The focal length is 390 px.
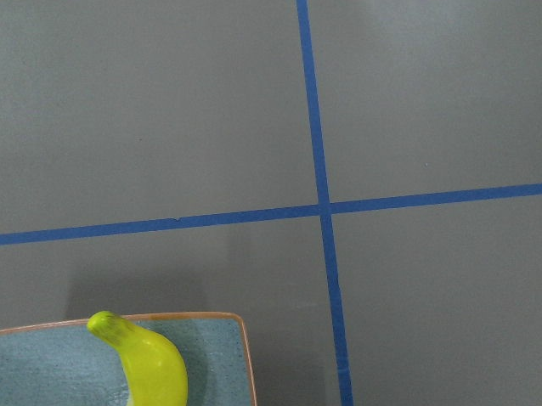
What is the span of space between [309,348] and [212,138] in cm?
20.9

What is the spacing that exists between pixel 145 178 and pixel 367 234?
21.0 cm

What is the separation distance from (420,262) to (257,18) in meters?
0.280

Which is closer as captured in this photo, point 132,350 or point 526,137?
point 132,350

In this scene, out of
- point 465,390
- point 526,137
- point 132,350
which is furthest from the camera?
point 526,137

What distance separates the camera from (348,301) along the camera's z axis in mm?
344

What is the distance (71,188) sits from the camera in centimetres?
37.0

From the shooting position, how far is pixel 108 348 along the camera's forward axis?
0.962 ft

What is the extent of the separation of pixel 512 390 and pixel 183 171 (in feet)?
1.120

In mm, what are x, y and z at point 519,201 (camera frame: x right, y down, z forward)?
(222, -1, 352)

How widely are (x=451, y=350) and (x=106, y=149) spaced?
0.358 m

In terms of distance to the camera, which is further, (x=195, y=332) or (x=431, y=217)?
(x=431, y=217)

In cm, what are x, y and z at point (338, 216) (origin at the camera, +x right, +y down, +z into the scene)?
(6.1, 1.2, 35.6)

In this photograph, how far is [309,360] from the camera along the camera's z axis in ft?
1.104

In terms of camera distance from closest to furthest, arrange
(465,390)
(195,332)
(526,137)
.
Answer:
(195,332)
(465,390)
(526,137)

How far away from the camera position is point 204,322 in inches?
11.20

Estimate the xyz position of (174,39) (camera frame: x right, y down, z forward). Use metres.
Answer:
(-0.095, -0.162, 0.391)

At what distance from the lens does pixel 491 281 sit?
34.2cm

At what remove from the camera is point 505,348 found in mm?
332

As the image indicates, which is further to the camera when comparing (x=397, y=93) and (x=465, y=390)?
(x=397, y=93)

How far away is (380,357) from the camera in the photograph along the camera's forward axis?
1.099 ft

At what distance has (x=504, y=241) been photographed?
1.137ft

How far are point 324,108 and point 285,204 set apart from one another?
0.326 feet
